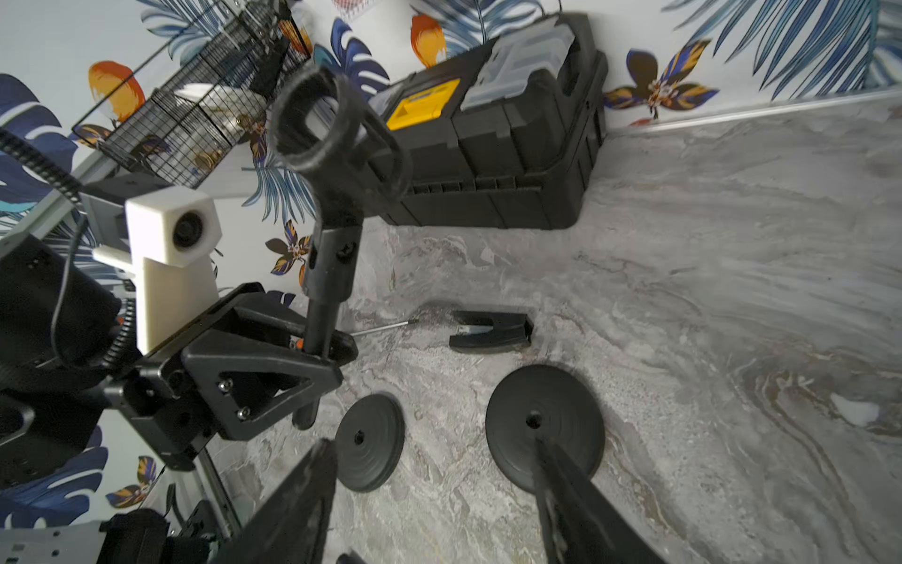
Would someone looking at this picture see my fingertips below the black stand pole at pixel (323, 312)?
Yes.
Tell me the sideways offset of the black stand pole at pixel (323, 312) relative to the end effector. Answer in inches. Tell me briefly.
Estimate: 2.4 inches to the left.
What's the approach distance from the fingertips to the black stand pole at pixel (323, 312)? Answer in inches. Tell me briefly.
Approx. 3.1 inches.
